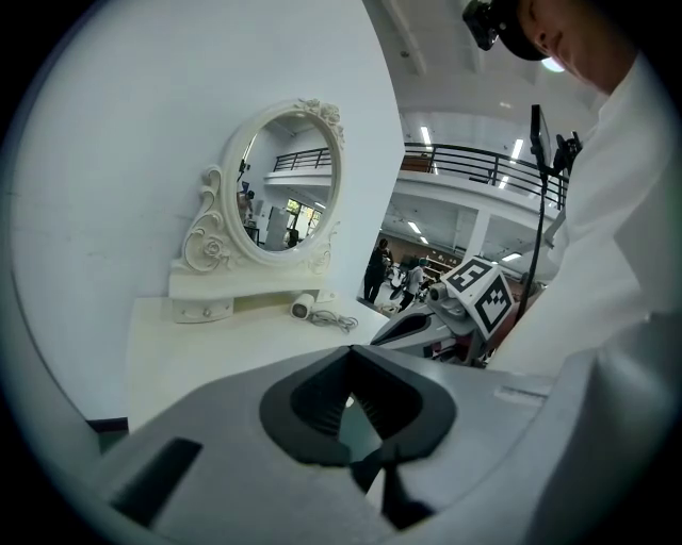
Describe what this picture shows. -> A fisheye view from a gripper shows a cream vanity table against a white wall, with a person in white close by on the right and a large hall with a railed balcony behind.
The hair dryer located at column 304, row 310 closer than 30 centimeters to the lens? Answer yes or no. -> No.
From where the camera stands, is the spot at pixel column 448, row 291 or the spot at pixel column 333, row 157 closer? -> The spot at pixel column 448, row 291 is closest.
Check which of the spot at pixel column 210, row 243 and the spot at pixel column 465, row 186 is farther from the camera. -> I'd go with the spot at pixel column 465, row 186.
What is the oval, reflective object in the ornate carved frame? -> It is a vanity mirror.
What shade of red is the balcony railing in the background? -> The railing isn't red; it's black.
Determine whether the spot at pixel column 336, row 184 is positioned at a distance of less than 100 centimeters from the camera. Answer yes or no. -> Yes.
